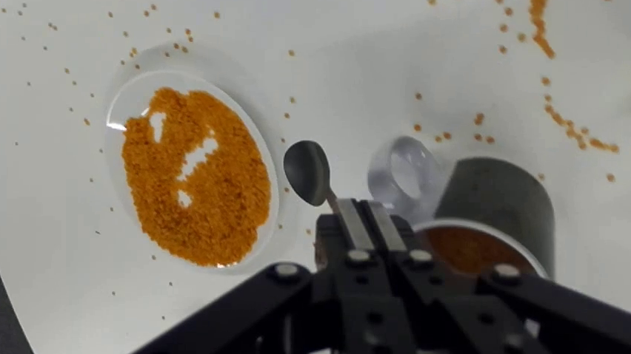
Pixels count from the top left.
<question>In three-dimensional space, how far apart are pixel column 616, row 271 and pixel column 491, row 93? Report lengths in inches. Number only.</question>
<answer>5.5</answer>
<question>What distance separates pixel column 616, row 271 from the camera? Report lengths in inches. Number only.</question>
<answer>13.6</answer>
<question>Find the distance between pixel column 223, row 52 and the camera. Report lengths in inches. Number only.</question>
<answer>15.6</answer>
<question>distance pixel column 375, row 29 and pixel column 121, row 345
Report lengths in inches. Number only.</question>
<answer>19.6</answer>
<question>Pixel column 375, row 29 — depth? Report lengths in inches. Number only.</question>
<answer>13.6</answer>
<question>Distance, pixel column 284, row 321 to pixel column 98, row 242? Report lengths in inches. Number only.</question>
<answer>19.9</answer>
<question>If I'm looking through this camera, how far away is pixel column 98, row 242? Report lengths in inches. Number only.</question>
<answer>21.8</answer>
